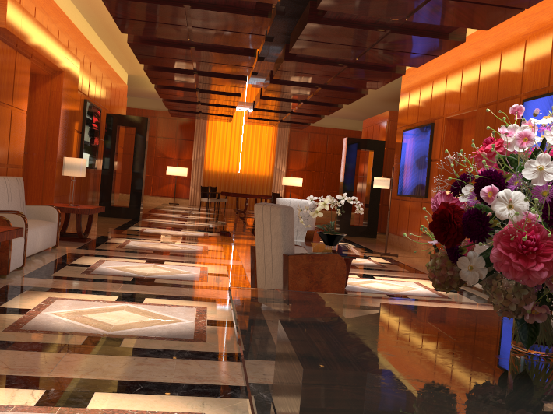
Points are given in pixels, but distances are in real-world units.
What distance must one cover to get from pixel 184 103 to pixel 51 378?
56.7 ft

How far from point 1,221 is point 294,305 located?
519 cm

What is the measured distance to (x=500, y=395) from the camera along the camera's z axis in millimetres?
1353

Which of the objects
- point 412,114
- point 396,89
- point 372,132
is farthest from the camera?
point 372,132

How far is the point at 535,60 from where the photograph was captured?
9.08m

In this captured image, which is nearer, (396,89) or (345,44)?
(345,44)

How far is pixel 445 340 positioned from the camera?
6.06ft

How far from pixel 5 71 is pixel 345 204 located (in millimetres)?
9934

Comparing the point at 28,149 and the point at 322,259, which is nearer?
the point at 322,259

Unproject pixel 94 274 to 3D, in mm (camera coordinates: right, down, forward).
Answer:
(-1950, 723, 7506)

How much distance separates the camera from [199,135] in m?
28.3

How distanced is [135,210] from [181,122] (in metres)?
12.0

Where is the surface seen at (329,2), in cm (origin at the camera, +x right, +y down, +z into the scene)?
(62, -236, 794)

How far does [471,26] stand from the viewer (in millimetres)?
8355

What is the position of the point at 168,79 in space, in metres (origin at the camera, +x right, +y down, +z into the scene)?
(-2.42, -2.87, 15.65)

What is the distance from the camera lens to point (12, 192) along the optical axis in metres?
8.70

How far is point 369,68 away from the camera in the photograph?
1203 cm

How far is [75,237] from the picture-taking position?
35.4 feet

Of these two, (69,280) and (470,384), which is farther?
(69,280)

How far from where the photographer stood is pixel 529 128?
1709mm

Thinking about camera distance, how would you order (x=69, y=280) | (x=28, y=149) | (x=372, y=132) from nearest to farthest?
1. (x=69, y=280)
2. (x=28, y=149)
3. (x=372, y=132)

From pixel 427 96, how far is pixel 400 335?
12.4m

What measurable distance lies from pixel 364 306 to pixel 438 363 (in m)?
0.71
